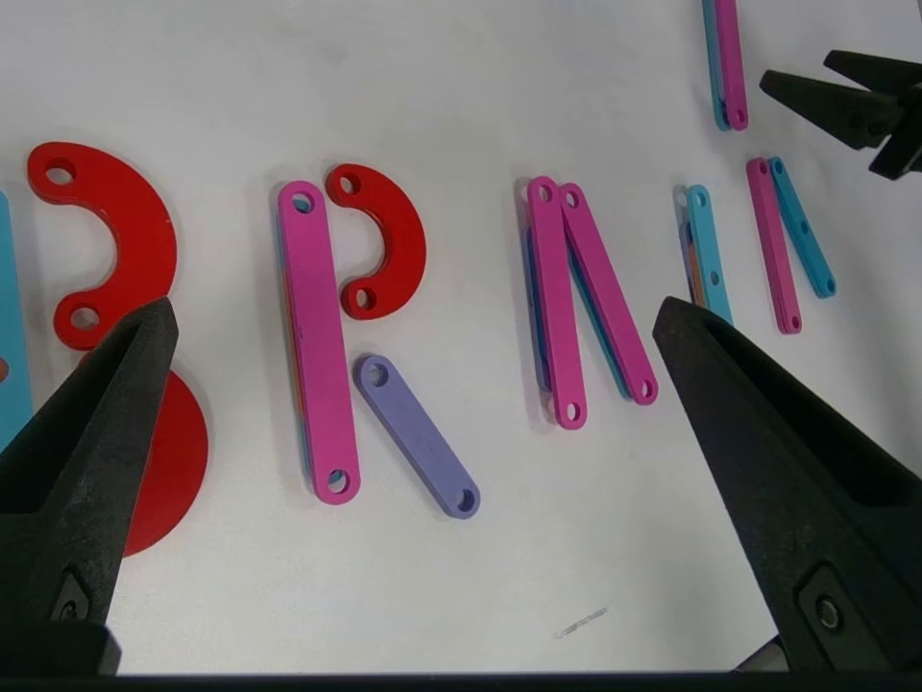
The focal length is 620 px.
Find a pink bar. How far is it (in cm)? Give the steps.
Location: (305, 232)
Edges: (299, 180), (337, 503)
Apparent size = √((337 - 299)² + (503 - 180)²) = 325 px
True size ≈ 13.1 cm
Distance from the camera = focal length · true size / apparent size = 620 · 13.1 / 325 = 25.0 cm
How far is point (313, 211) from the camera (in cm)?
25.4
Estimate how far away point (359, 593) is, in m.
0.257
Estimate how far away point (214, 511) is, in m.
0.232
